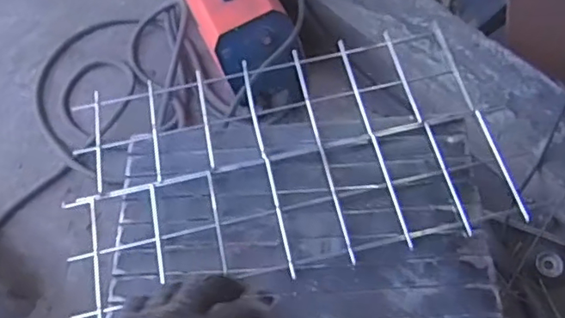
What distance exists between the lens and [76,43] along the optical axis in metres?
1.223

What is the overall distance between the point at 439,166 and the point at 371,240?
101mm

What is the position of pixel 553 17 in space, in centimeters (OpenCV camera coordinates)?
(56.0, -29.2, 116.1)

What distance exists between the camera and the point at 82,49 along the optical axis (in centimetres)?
120.6

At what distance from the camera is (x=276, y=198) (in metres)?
0.552

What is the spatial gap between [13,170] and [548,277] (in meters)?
0.947

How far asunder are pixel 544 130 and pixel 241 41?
0.500 m

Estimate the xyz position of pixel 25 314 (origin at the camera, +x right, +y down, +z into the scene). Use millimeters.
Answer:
(-425, 257, 972)

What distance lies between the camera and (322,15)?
3.527ft

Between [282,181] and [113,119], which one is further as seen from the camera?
[113,119]

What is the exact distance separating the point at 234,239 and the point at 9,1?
106.3 cm

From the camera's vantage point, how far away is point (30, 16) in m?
1.296

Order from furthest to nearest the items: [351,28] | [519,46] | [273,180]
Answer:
1. [519,46]
2. [351,28]
3. [273,180]

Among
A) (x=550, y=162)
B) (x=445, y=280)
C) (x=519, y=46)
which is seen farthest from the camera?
(x=519, y=46)

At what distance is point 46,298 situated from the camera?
39.04 inches

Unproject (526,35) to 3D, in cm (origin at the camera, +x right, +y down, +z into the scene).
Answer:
(50.8, -25.7, 117.1)

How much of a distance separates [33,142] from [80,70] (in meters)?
0.172

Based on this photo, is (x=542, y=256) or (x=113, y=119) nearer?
(x=542, y=256)

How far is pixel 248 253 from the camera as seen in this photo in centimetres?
53.5

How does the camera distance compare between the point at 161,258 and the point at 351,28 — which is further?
the point at 351,28

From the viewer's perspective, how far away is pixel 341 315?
497mm

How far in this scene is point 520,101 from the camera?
903mm

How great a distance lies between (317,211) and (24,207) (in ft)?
2.316
